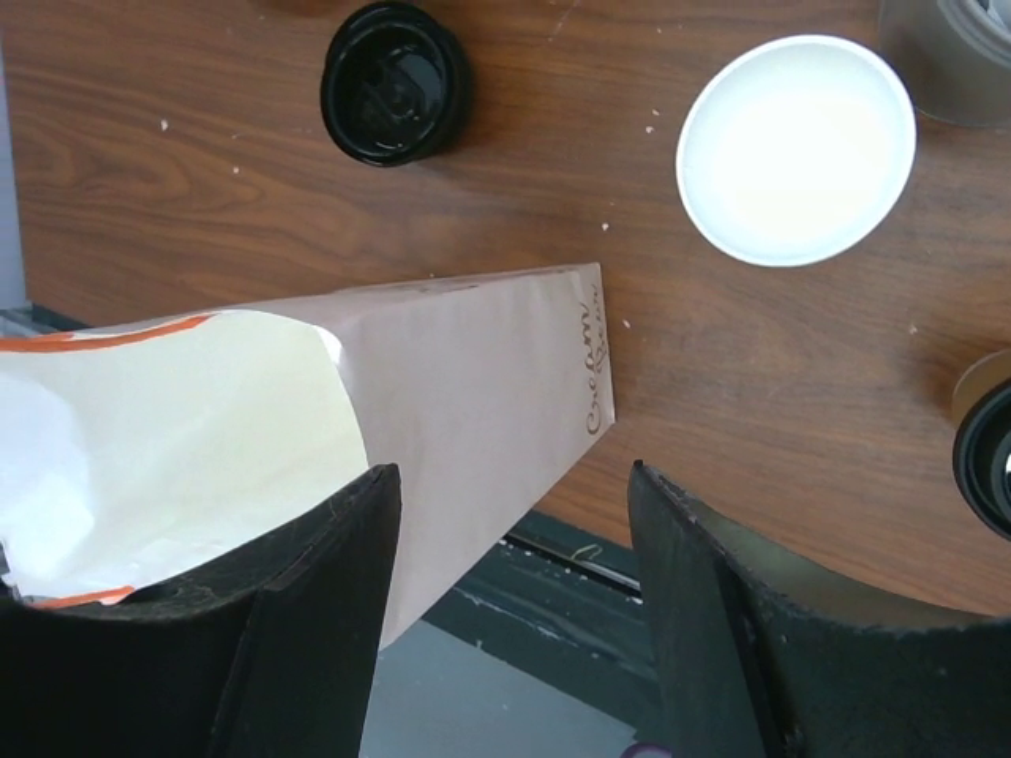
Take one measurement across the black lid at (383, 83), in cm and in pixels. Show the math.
True size ≈ 9.3 cm
Endpoints: (321, 83), (471, 83)
Size in pixels = 471 - 321 = 150 px
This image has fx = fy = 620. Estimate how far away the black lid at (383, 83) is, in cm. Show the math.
Depth = focal length × true size / size in pixels = 620 × 9.3 / 150 = 38.4 cm
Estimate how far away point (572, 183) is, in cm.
40.7
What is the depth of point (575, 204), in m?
0.410
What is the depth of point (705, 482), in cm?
42.5
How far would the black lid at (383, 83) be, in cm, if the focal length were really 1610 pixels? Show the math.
Depth = focal length × true size / size in pixels = 1610 × 9.3 / 150 = 99.8 cm
